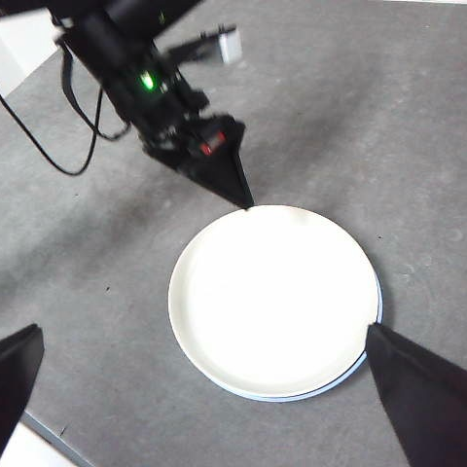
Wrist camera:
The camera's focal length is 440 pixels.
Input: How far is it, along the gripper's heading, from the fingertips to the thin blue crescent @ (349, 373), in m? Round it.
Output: 0.21 m
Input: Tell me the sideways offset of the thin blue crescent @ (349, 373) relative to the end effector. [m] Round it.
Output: 0.13 m right
